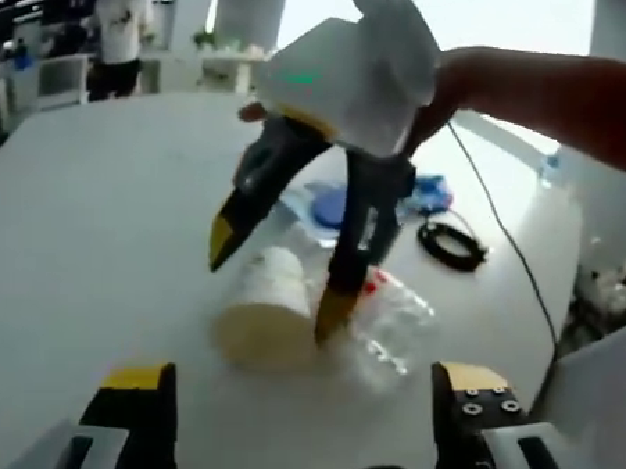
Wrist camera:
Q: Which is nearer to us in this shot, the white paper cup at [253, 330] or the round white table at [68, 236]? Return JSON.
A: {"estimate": "white paper cup"}
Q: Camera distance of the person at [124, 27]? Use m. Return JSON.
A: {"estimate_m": 1.560}
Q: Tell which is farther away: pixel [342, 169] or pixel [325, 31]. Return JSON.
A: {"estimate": "pixel [342, 169]"}
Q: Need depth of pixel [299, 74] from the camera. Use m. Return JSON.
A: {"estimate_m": 0.111}
